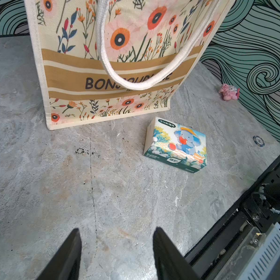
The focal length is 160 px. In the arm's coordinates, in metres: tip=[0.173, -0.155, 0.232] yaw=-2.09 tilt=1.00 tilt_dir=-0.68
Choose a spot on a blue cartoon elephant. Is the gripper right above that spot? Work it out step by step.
Blue cartoon elephant: pixel (177, 145)
Spot straight below the gripper: (88, 236)
Error right in the image ≈ 0.189 m
Error up in the image ≈ 0.174 m
Image right, in the arm's axes = (cos(yaw), sin(yaw)) = (cos(-2.09), sin(-2.09)) = (-0.496, -0.868)
Image up, in the arm's axes = (-sin(yaw), cos(yaw)) = (0.868, -0.496)
Move = error right · image right + error up · image up = 0.189 · (-0.496, -0.868) + 0.174 · (0.868, -0.496) = (0.057, -0.250) m
Goal = tip + move = (0.173, -0.155) + (0.057, -0.250) = (0.230, -0.405) m
Length of the move = √(0.057² + (-0.250)²) = 0.256 m
Lined up (within 0.02 m)? 0.256 ≥ 0.02, so no
